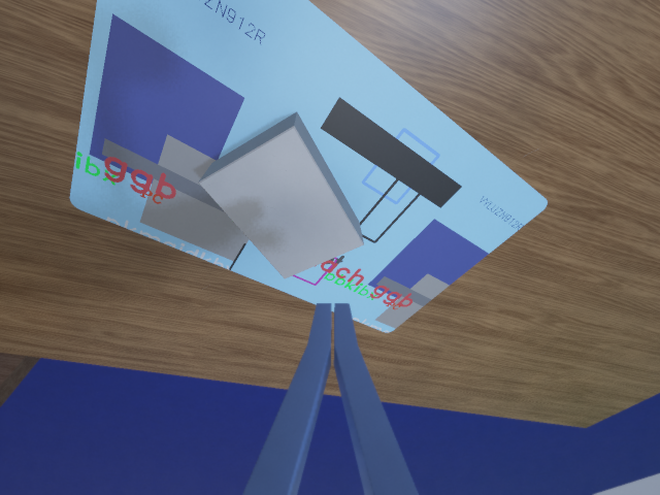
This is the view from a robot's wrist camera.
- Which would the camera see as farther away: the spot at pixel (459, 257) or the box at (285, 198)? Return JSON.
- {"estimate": "spot at pixel (459, 257)"}
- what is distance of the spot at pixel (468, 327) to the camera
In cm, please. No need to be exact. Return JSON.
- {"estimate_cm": 34}
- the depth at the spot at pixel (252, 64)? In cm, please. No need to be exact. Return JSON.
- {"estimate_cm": 17}
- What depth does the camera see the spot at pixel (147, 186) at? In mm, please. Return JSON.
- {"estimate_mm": 217}
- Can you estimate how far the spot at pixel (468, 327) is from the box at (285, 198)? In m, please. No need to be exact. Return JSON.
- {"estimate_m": 0.27}
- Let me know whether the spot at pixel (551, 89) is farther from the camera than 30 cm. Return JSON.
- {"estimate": false}
